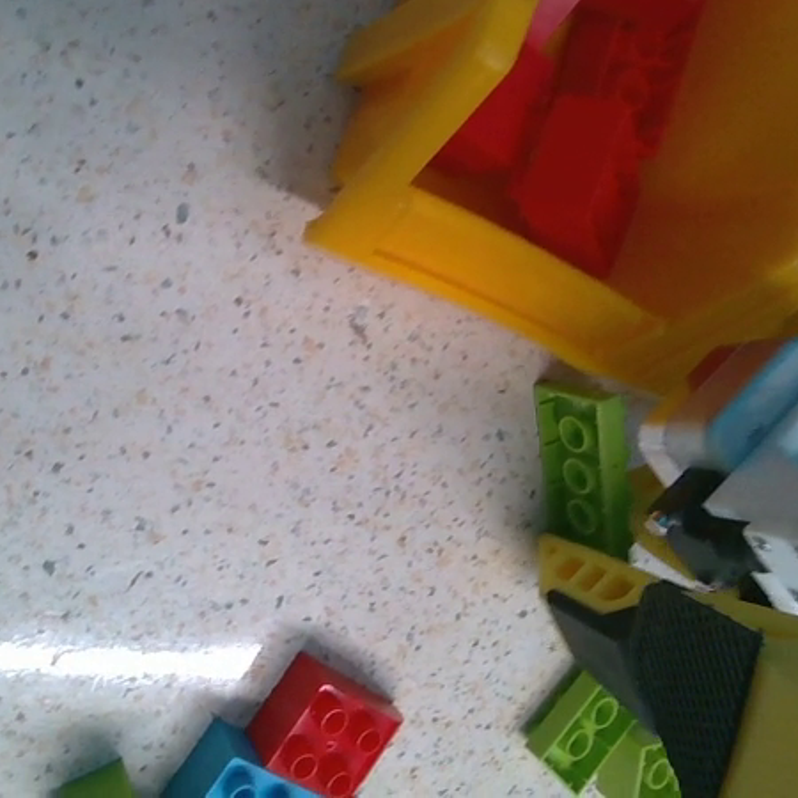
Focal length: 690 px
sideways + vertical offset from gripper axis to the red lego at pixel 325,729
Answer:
Right: 6 mm, then down: 121 mm
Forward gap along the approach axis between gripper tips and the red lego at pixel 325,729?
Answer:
About 71 mm
